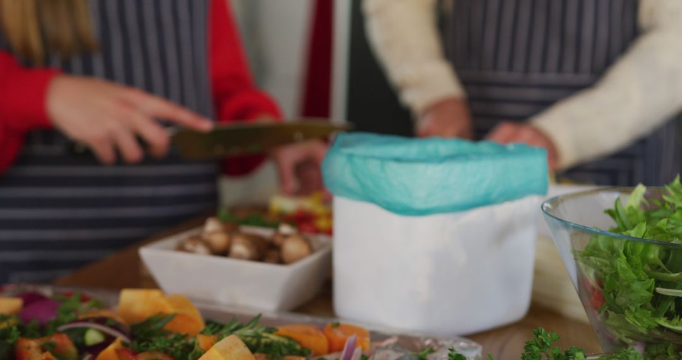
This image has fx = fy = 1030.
The segment joining the sliced red onion at (x=95, y=327) and the white square ceramic bowl at (x=238, y=275) has a length of 6.7 inches.
Along the camera's viewing axis, the white square ceramic bowl at (x=238, y=275) is 36.6 inches out.
Out of the surface at (x=617, y=68) and the chopped orange sweet potato at (x=142, y=305), the one further from the camera is the surface at (x=617, y=68).
